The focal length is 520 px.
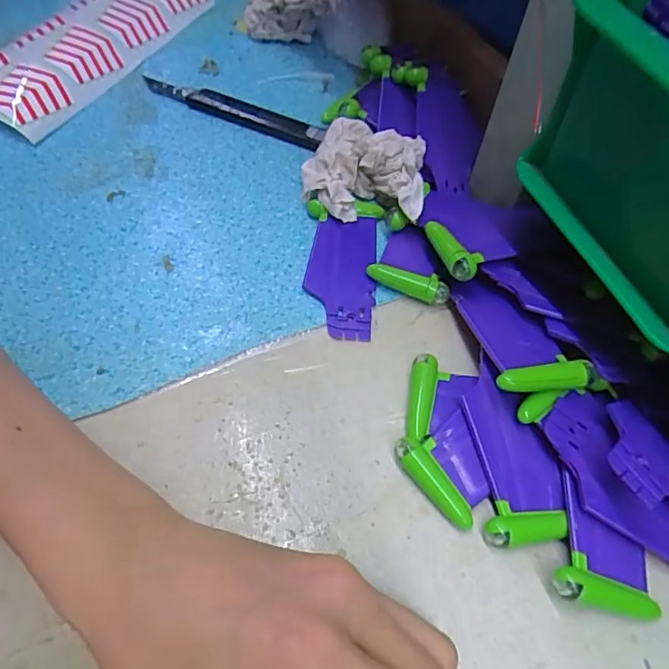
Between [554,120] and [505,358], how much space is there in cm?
10.4

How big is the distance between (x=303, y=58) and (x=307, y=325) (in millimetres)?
241

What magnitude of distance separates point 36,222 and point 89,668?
0.23 metres

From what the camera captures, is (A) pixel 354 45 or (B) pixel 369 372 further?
(A) pixel 354 45

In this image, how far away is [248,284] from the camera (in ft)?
0.93

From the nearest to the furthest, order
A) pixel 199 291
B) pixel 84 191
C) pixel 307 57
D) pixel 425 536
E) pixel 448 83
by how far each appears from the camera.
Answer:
pixel 425 536 < pixel 199 291 < pixel 84 191 < pixel 448 83 < pixel 307 57

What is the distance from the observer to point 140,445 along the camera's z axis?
0.764 feet

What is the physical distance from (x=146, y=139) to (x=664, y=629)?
37.3 centimetres

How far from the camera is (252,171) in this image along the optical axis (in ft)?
1.08

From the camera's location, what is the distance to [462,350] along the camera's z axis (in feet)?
0.88

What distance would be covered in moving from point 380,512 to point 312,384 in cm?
6.8

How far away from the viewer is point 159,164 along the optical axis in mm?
324

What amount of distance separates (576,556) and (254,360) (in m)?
0.16

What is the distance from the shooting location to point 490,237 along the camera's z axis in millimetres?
271

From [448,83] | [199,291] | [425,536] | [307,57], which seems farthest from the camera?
[307,57]

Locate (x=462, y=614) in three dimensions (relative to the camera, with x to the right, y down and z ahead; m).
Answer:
(0.050, 0.110, 0.204)

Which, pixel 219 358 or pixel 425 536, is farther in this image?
pixel 219 358

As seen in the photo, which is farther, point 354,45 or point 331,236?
point 354,45

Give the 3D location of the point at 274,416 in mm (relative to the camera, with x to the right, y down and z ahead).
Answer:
(-28, 39, 244)

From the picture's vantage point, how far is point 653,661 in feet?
0.64

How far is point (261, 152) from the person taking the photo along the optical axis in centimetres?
33.7

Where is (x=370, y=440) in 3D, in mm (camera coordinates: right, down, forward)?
(17, 49, 239)

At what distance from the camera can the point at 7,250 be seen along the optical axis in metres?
0.28
